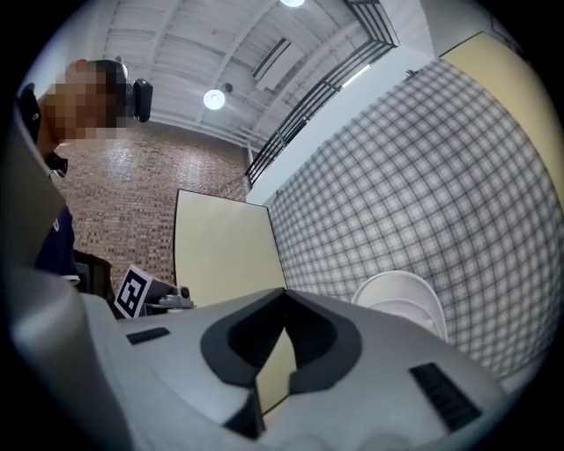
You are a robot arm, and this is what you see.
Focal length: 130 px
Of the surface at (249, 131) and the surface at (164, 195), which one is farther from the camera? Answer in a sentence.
From the camera's viewpoint, the farther of the surface at (164, 195) and the surface at (249, 131) is the surface at (249, 131).
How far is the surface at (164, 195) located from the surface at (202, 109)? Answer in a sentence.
The 3D distance between the surface at (164, 195) and the surface at (202, 109) comes to 279 cm.
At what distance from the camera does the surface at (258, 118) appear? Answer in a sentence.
The surface at (258, 118) is at a depth of 332 cm.
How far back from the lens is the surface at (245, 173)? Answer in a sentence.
The camera sees the surface at (245, 173) at a depth of 323 cm.
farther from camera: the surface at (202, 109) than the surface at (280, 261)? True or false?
true
